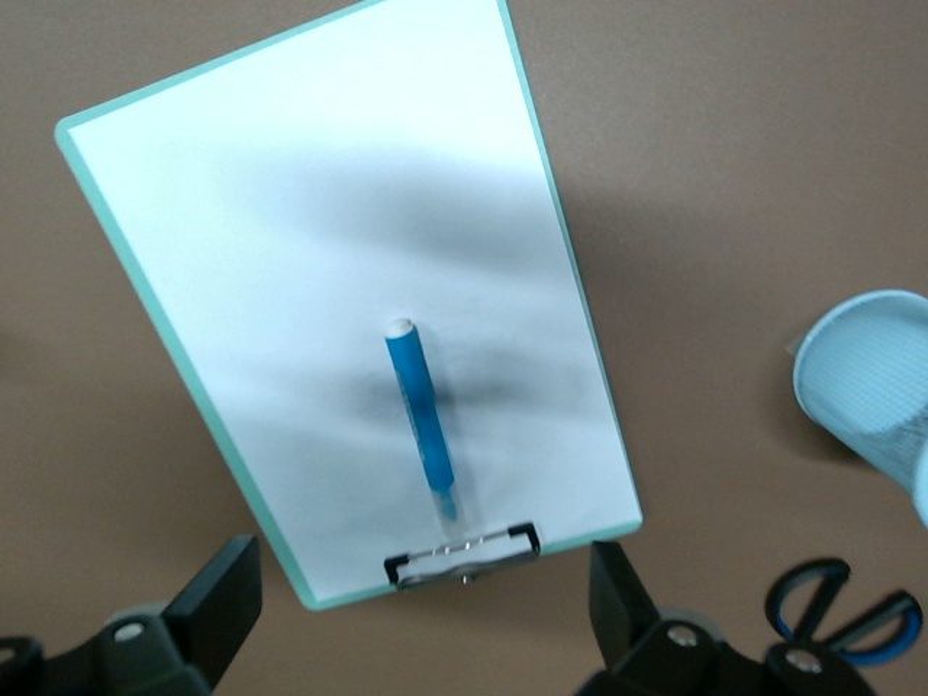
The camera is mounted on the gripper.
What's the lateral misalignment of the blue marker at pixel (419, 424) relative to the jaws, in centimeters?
1.4 cm to the left
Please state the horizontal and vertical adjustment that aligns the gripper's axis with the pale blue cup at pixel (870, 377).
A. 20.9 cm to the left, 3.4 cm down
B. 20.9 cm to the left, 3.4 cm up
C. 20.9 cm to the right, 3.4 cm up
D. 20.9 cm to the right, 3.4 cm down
C
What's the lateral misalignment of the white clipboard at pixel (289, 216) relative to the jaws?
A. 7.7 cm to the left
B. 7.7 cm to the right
A
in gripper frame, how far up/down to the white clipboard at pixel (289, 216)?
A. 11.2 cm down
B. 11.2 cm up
B
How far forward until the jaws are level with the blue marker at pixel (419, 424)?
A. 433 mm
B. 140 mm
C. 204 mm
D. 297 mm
B
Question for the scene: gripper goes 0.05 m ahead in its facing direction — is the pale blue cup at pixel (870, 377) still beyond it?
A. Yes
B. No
A
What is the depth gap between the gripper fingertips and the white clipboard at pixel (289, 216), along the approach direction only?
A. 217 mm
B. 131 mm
B
